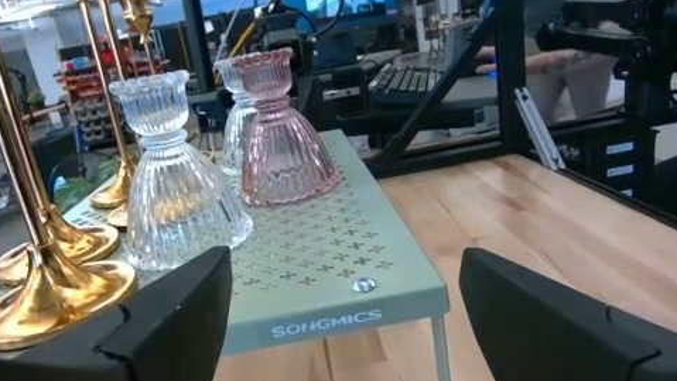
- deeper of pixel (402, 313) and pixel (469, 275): pixel (402, 313)
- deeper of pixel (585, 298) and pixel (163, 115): pixel (163, 115)
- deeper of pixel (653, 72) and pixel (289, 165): pixel (653, 72)
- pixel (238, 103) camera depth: 37.0 centimeters
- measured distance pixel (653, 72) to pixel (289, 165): 75.7 centimeters
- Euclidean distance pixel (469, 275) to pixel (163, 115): 21.4 centimeters
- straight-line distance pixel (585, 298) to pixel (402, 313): 11.7 centimeters
